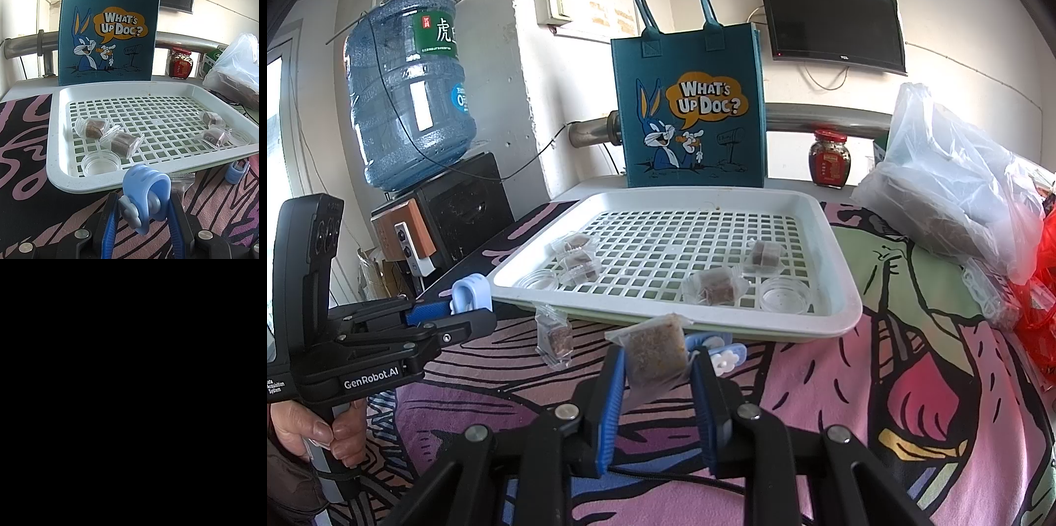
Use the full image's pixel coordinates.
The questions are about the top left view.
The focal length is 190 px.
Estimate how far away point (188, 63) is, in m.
0.55
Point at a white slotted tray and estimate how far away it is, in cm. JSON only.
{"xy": [67, 177], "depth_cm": 15.2}
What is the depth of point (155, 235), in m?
0.16
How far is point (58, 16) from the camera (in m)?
1.10
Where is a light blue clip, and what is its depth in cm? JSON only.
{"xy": [145, 189], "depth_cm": 9.8}
